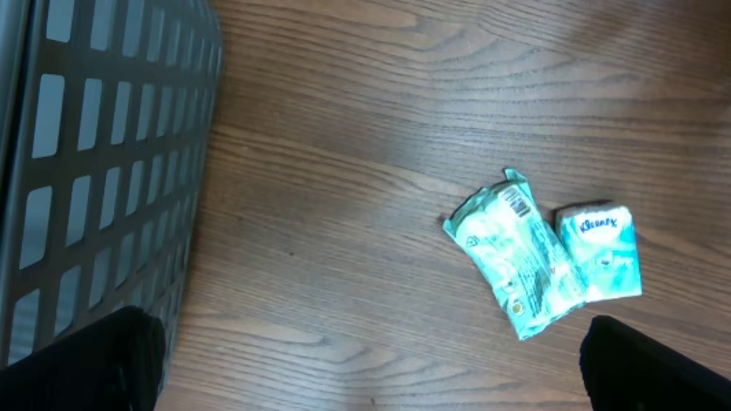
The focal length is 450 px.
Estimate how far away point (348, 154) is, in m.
0.37
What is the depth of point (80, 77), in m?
0.14
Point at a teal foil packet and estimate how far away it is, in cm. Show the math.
Position in the image: (496, 226)
Opposite edges: (477, 193), (561, 316)
Size in the image = sqrt((561 - 477)^2 + (316 - 193)^2) = 149 px
Physical size: about 11.6 cm
Distance from the camera = focal length * physical size / size in the image = 450 * 11.6 / 149 = 35.0 cm
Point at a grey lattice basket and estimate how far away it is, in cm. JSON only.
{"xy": [111, 109], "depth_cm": 17.3}
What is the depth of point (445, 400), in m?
0.40
